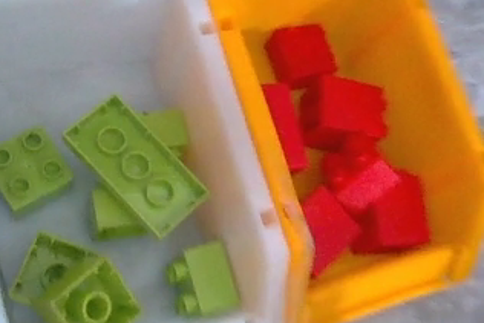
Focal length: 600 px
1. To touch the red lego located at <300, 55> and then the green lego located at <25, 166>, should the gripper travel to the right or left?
Left.
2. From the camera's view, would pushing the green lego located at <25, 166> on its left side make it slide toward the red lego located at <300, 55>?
Yes.
